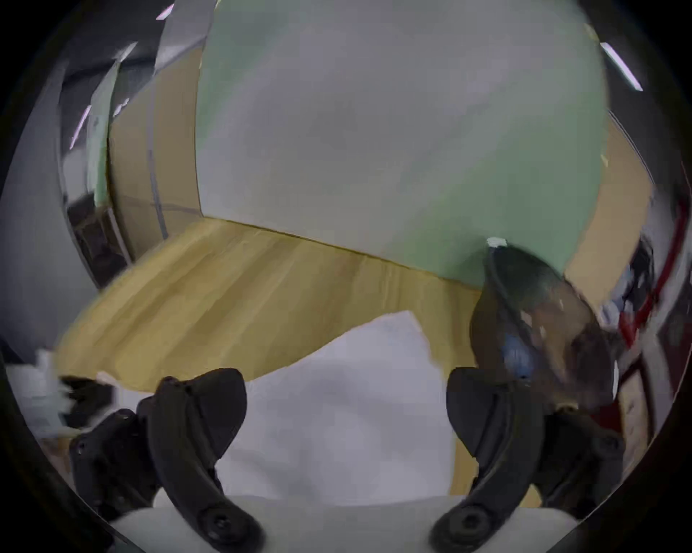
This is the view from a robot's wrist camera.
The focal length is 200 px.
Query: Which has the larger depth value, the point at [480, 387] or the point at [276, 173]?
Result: I think the point at [276, 173].
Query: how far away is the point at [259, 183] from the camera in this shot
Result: Estimated at 47.0 centimetres.
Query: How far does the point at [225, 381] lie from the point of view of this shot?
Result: About 7.8 centimetres.
